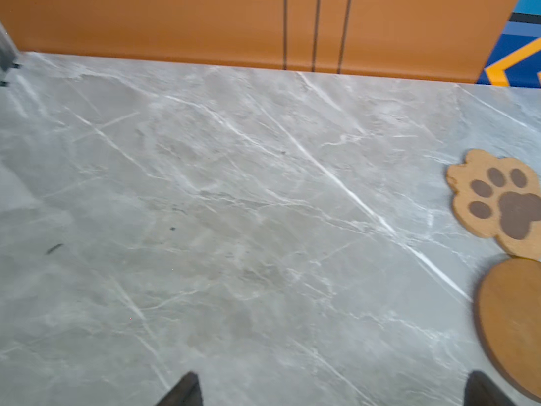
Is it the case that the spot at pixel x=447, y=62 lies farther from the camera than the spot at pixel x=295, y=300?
yes
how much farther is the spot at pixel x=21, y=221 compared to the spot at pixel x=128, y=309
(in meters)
0.045
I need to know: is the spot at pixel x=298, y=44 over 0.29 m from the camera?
yes
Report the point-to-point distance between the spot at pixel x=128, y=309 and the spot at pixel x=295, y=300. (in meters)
0.124
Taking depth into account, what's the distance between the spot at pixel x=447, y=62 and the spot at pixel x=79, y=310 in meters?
0.478
